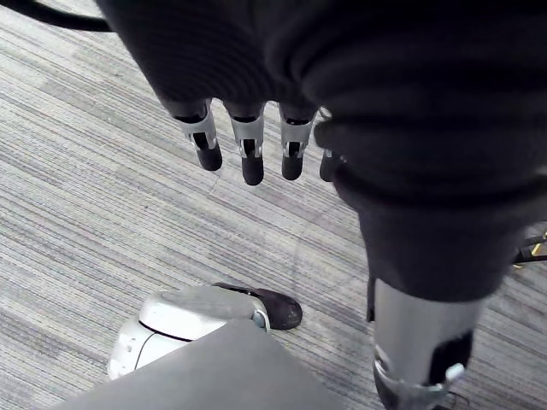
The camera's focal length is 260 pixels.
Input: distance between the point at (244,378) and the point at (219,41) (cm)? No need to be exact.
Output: 12 cm.
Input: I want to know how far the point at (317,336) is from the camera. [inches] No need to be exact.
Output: 20 in.
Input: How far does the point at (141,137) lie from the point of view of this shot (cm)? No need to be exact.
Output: 57 cm.
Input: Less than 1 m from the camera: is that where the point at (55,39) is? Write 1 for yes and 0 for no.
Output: 1
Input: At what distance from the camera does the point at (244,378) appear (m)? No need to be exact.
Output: 0.10 m.
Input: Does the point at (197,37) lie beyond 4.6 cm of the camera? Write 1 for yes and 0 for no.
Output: 1
